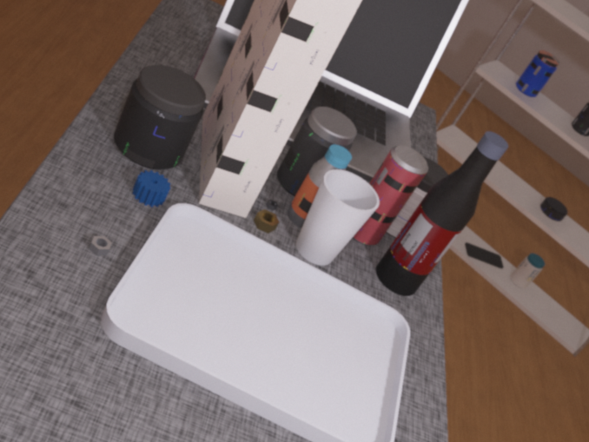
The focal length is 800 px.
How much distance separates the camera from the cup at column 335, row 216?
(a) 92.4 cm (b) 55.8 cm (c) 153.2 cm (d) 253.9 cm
a
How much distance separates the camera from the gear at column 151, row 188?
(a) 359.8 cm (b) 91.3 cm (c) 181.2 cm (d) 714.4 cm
b
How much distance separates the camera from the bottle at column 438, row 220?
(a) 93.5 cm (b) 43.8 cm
a
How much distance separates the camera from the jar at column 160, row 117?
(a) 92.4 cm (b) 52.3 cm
a
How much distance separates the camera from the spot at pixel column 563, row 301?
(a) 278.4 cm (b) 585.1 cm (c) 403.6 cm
a
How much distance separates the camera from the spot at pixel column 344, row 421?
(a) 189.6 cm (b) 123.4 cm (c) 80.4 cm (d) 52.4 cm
c
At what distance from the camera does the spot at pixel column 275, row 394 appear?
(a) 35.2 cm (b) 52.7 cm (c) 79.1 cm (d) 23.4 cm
c
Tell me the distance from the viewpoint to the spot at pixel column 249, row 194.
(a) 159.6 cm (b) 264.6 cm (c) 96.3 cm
c
